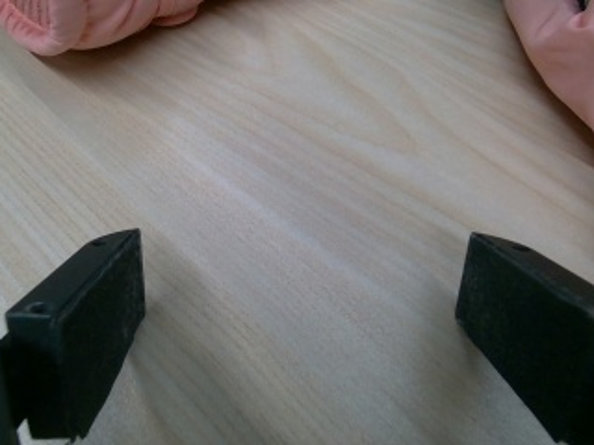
1. Please tell me the depth of the surface at column 394, row 139 as seen from the camera. (Unit: m)
0.134 meters
2. Please tell me the depth of the surface at column 561, row 104 as seen from the camera. (Unit: m)
0.147 meters
3. Please tell me the depth of the surface at column 414, row 186 as seen from the camera. (Unit: m)
0.125 meters
